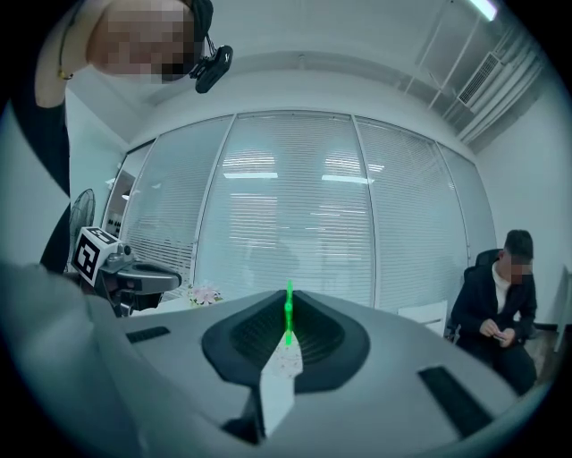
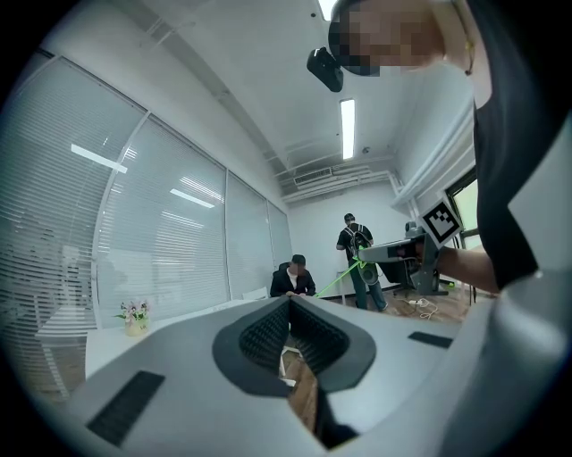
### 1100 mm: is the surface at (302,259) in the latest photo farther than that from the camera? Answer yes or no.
yes

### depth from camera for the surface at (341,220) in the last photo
3218 mm

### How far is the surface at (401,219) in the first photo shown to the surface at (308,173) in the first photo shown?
693 mm

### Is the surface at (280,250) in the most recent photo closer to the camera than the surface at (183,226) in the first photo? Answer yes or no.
no

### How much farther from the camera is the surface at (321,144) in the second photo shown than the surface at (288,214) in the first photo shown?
1844 mm

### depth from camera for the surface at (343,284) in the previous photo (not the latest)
686 mm

